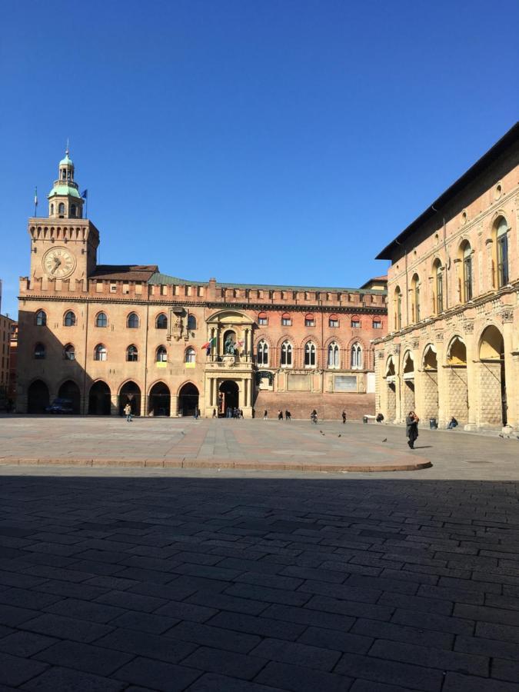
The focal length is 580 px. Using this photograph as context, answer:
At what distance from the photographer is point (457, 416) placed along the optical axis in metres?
36.1

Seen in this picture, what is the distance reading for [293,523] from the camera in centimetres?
741

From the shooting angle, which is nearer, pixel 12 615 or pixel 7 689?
pixel 7 689

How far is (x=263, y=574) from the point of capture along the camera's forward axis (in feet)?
17.1

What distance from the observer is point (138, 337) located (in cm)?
6128

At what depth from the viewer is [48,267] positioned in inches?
2422

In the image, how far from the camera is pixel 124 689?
3102mm

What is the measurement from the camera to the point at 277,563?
5.59 meters

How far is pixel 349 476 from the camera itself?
12.9m

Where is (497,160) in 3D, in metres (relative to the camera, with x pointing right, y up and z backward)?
(12.32, 9.60, -30.06)

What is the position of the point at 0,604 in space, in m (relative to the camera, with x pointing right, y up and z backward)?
(-1.92, -1.92, -4.32)

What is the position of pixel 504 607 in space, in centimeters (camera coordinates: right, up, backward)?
(192, -205, -455)

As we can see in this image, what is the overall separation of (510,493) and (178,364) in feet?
171

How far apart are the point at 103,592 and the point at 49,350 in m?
58.7

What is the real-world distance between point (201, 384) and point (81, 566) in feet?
183

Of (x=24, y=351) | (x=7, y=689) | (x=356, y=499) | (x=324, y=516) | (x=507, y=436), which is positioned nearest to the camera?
(x=7, y=689)

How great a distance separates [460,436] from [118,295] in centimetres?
4214

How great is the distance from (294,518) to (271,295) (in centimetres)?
5669

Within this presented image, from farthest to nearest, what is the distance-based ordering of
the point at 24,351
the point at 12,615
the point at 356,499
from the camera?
the point at 24,351 → the point at 356,499 → the point at 12,615

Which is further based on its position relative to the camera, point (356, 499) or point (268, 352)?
point (268, 352)

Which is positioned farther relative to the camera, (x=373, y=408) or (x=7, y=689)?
(x=373, y=408)

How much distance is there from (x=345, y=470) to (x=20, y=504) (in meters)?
7.74

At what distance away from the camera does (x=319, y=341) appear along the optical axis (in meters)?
64.0
